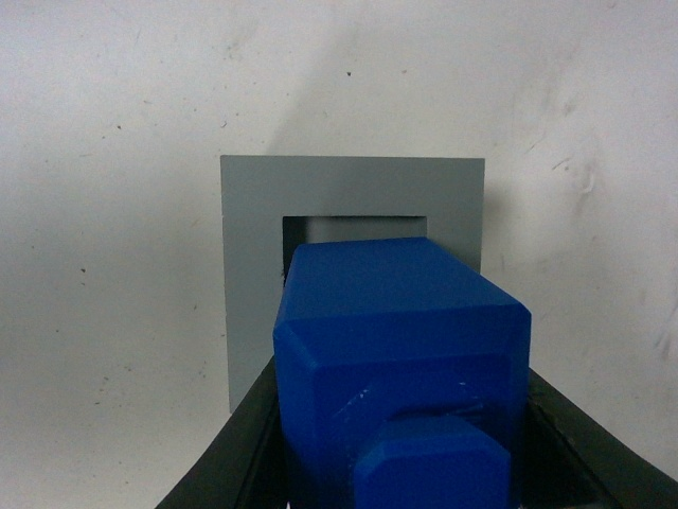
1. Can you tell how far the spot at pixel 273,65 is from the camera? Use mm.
213 millimetres, roughly.
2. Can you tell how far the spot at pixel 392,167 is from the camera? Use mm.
144 millimetres, roughly.
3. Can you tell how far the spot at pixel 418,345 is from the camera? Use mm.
70 millimetres, roughly.
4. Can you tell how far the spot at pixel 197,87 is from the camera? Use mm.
211 millimetres, roughly.
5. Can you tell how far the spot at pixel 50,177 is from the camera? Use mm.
210 millimetres, roughly.
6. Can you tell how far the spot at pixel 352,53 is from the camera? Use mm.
216 millimetres, roughly.
